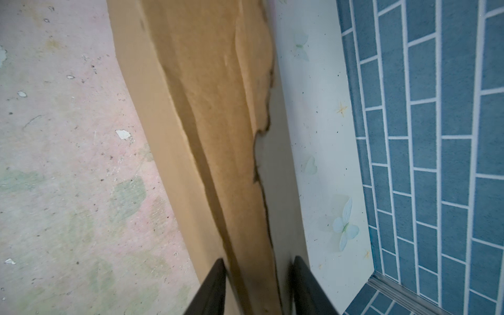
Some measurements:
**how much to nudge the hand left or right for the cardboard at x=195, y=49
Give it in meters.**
0.018 m to the left

